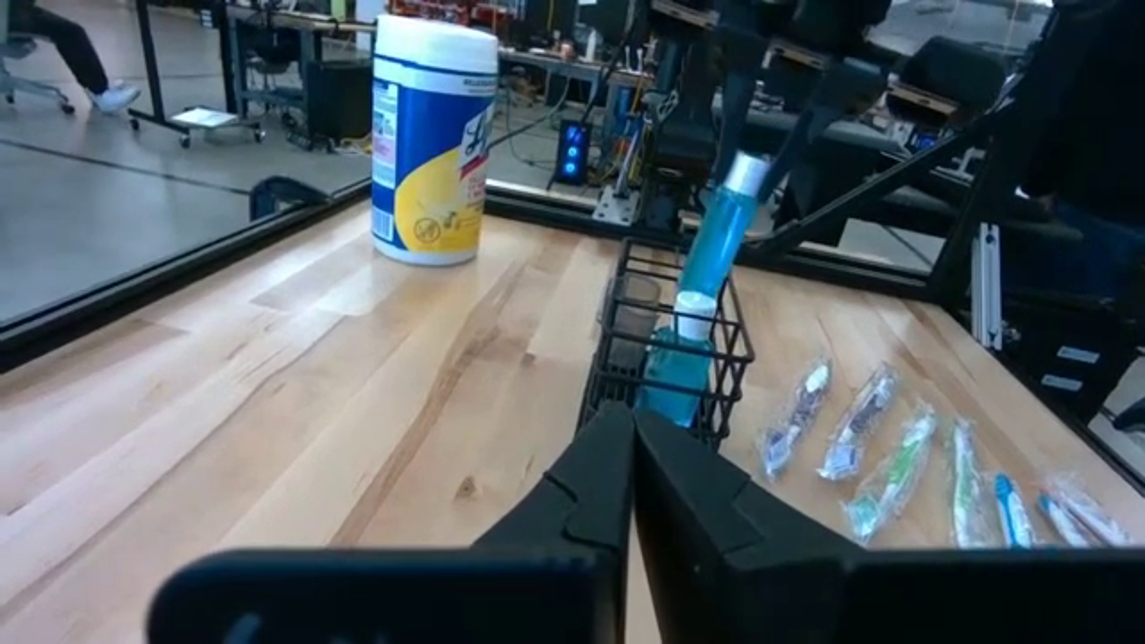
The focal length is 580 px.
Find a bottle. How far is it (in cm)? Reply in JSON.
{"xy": [729, 217], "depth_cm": 33.9}
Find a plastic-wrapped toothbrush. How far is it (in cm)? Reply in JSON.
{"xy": [780, 435], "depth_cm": 47.0}
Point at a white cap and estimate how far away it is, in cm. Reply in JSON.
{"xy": [693, 303], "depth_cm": 35.6}
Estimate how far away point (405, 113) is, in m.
0.548
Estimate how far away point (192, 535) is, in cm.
31.1
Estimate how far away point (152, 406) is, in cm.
37.7
